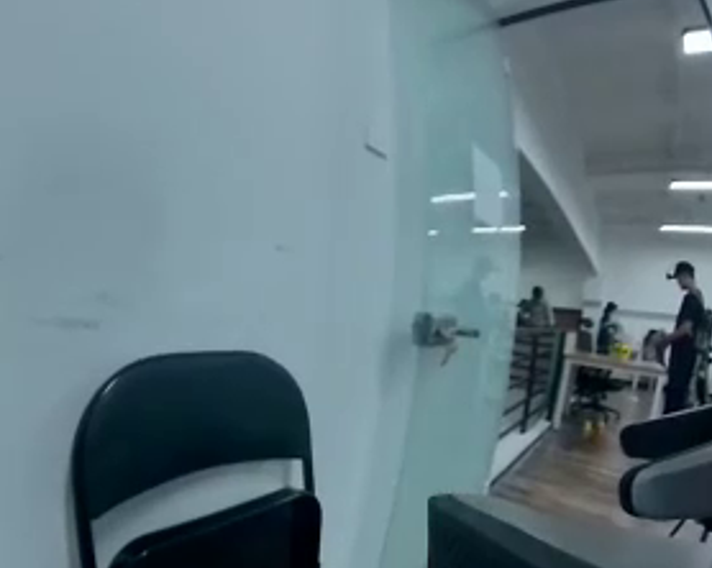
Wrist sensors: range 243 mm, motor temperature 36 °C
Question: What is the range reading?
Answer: The range reading is 243 mm.

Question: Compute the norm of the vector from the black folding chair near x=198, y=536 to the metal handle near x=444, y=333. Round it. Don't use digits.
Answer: Sixty-nine centimetres.

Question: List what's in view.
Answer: chairs, glass door, wall, table, railing, people, lights

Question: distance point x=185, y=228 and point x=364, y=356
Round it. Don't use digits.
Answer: Fifty-five centimetres.

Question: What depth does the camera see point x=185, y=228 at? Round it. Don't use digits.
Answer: Fifty-five centimetres.

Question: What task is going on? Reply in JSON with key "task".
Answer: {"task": "no clear task visible"}

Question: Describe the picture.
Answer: A dark chair stands against a pale wall beside a glass door, with people around a table in a room with a wooden floor beyond.

